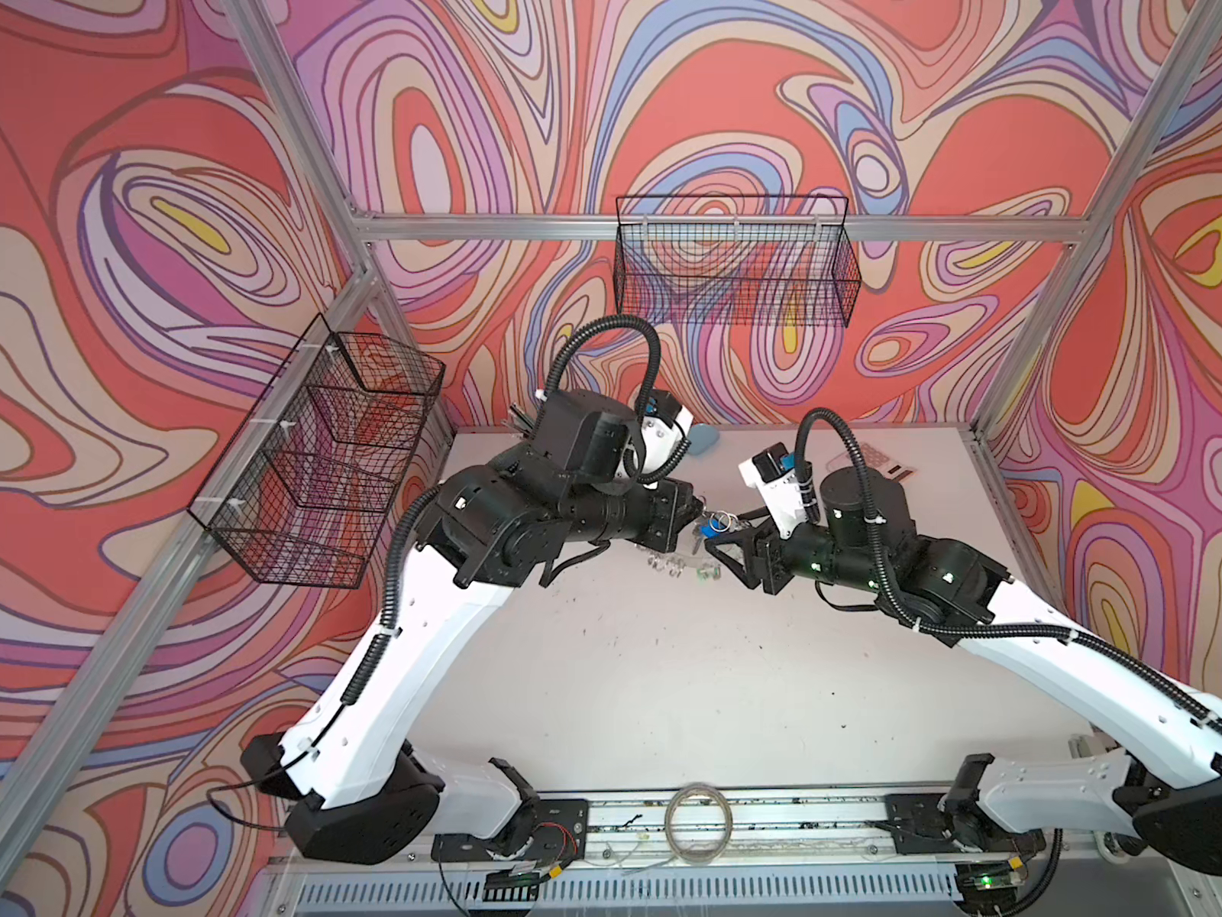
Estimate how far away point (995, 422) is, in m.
1.253
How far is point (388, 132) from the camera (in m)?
0.831
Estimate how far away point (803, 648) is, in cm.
92.1
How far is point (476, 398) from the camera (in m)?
1.214
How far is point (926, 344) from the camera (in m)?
1.139
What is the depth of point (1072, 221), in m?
0.936
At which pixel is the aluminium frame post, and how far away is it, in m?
(361, 218), 0.895 m
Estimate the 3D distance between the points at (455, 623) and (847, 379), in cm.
100.2
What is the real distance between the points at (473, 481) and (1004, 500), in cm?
113.2
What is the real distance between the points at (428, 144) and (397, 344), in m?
0.306
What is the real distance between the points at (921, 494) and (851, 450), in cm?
75.9
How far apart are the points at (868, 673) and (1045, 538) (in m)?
0.474
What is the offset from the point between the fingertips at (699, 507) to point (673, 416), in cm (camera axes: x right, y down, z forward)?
-2.7, -9.1, -6.9
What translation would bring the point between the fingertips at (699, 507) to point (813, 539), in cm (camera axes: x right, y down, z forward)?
11.4, 3.0, -4.8
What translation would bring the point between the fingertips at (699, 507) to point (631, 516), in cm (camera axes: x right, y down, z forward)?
-6.2, 0.3, -11.5
